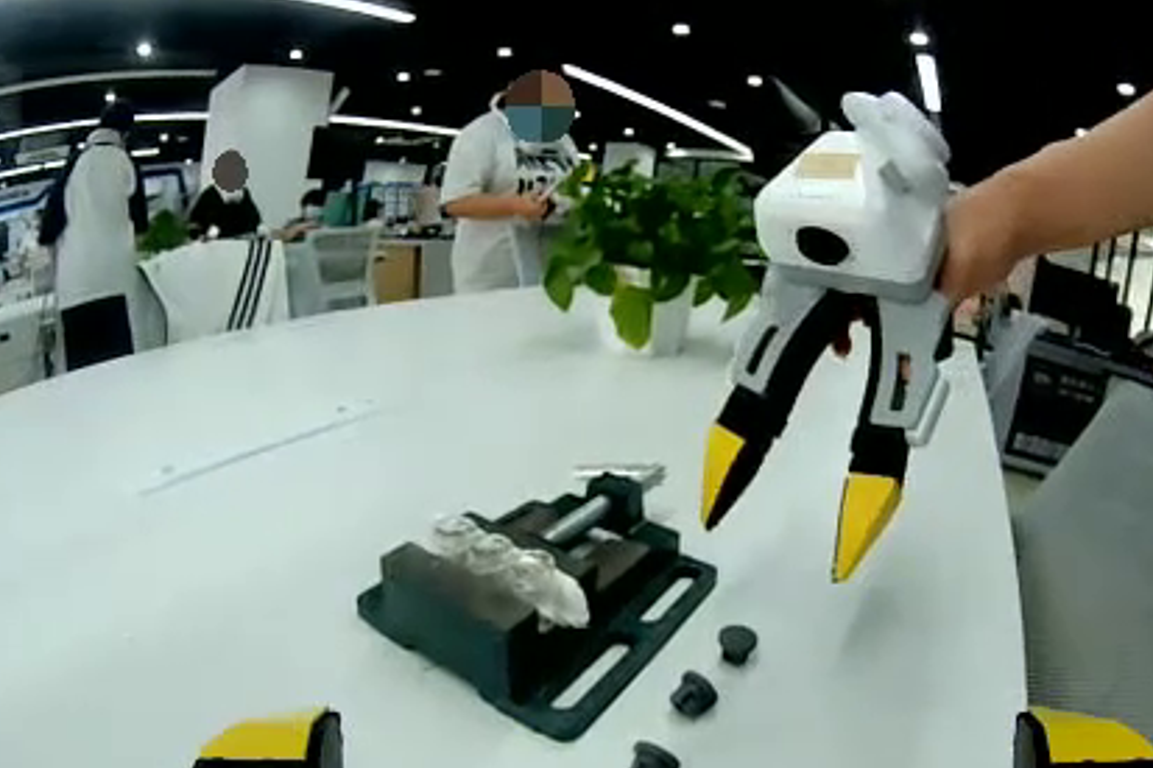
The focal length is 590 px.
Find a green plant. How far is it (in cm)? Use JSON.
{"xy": [682, 230], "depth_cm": 76.7}
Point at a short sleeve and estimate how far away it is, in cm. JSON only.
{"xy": [470, 141], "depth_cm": 139.0}
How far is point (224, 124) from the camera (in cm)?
284.1
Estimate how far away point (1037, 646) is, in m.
0.32
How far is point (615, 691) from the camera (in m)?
0.25
